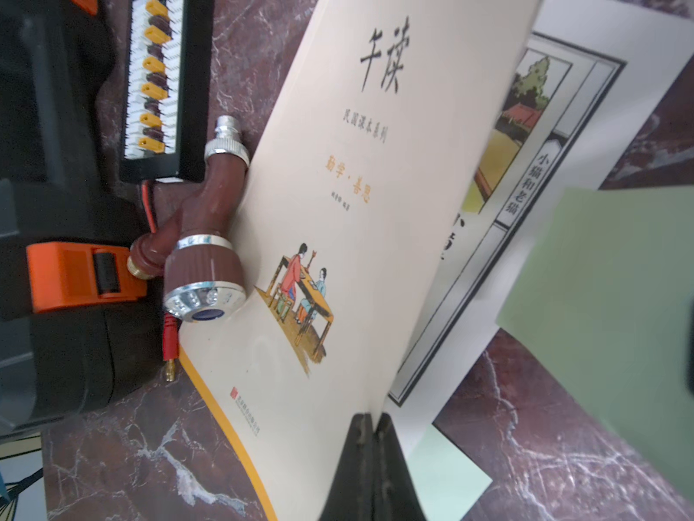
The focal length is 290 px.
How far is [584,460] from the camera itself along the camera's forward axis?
0.103 meters

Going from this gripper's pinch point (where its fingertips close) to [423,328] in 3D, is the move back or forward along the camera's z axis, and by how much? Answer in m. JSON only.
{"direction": "forward", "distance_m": 0.038}

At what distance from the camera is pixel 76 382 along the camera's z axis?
0.569 feet

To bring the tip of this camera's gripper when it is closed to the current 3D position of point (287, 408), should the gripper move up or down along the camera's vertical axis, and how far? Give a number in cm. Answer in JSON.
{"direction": "down", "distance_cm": 2.7}

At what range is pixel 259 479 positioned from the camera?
0.587 ft

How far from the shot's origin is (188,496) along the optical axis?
0.212 m

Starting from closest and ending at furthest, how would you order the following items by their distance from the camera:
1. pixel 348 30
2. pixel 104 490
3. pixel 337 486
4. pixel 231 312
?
1. pixel 337 486
2. pixel 348 30
3. pixel 231 312
4. pixel 104 490

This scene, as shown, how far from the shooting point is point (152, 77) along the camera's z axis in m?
0.207

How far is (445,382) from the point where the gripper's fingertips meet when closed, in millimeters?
49

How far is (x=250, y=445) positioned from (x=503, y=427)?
14.5cm

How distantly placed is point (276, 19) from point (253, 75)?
0.033 metres

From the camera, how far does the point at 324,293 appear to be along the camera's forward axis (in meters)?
0.152

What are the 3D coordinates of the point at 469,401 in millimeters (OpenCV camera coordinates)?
(54, 58, 124)

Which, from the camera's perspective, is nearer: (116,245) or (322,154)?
(322,154)

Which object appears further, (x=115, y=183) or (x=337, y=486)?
(x=115, y=183)

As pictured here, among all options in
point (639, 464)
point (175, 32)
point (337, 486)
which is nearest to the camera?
point (337, 486)

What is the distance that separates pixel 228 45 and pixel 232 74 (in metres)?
0.020

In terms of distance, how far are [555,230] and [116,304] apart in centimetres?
24.8

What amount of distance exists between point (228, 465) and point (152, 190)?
7.60 inches

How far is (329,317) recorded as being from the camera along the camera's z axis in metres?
0.149

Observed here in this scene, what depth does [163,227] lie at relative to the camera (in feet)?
0.646

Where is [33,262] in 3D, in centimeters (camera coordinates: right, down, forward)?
(-17.4, 0.1, 17.8)

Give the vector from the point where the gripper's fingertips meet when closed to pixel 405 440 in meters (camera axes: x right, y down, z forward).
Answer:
(0.020, 0.029, 0.041)

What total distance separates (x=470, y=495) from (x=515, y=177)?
12.8cm

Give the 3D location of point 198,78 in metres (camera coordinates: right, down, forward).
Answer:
(-0.098, -0.113, 0.202)

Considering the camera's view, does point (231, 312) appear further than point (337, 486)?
Yes

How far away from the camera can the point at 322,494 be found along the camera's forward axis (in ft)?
0.485
